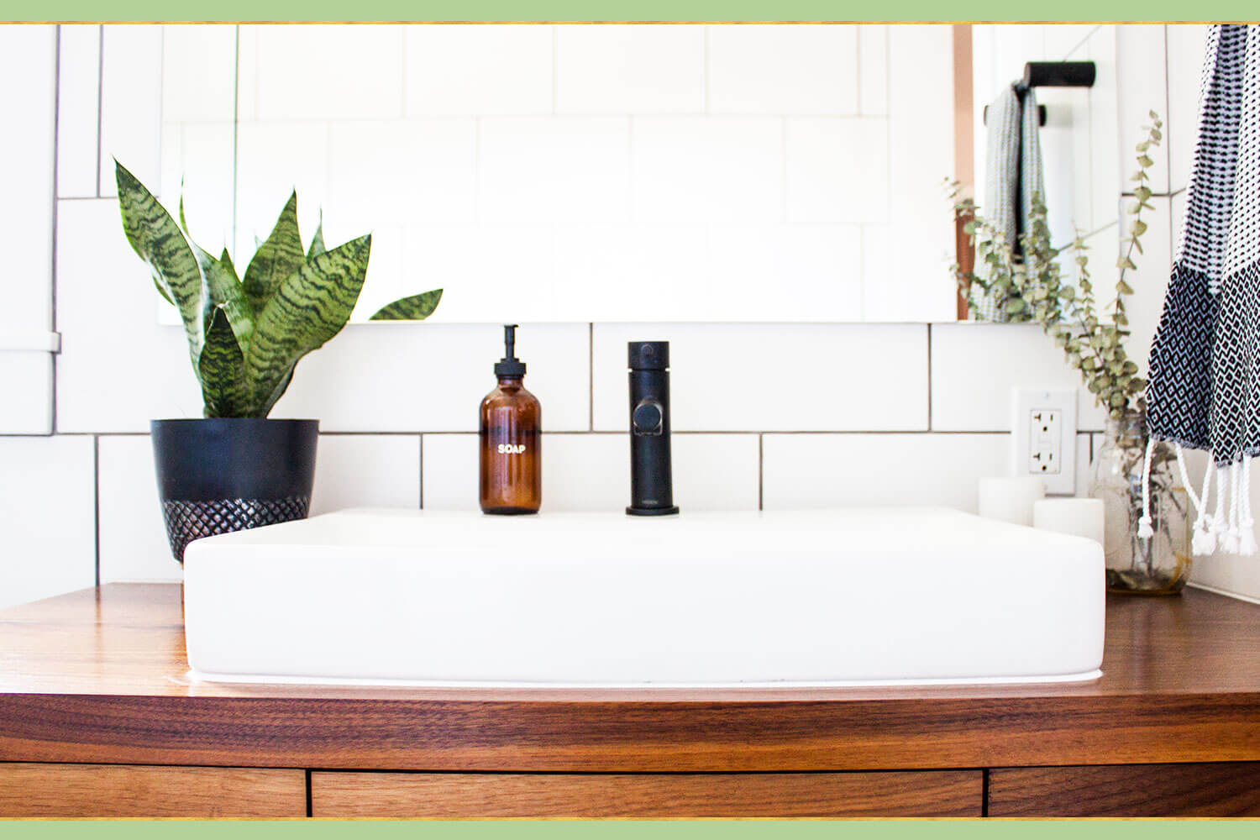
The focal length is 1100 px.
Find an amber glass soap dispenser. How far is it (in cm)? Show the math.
Position in the image: (511, 439)
Edge pixels: (511, 324), (513, 512)
Size in pixels = sqrt((513 - 511)^2 + (512 - 324)^2) = 188 px
True size ≈ 18.7 cm
Distance from the camera = focal length * true size / size in pixels = 1100 * 18.7 / 188 = 109.4 cm
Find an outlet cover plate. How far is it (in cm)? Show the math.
Position in the image: (1045, 437)
Edge pixels: (1037, 390), (1055, 494)
Size in pixels = sqrt((1055 - 1037)^2 + (494 - 390)^2) = 106 px
True size ≈ 11.4 cm
Distance from the camera = focal length * true size / size in pixels = 1100 * 11.4 / 106 = 118.3 cm
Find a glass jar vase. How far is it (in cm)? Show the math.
Position in the image: (1126, 511)
Edge pixels: (1126, 412), (1156, 593)
Size in pixels = sqrt((1156 - 1126)^2 + (593 - 412)^2) = 183 px
True size ≈ 18.2 cm
Distance from the camera = focal length * true size / size in pixels = 1100 * 18.2 / 183 = 109.4 cm
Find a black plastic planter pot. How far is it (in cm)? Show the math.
Position in the image: (232, 474)
Edge pixels: (158, 489), (314, 457)
Size in pixels = sqrt((314 - 158)^2 + (489 - 457)^2) = 159 px
True size ≈ 14.8 cm
Distance from the camera = focal length * true size / size in pixels = 1100 * 14.8 / 159 = 102.4 cm
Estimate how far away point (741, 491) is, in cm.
118.4
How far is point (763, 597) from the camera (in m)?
0.80
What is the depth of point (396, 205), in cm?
120.3
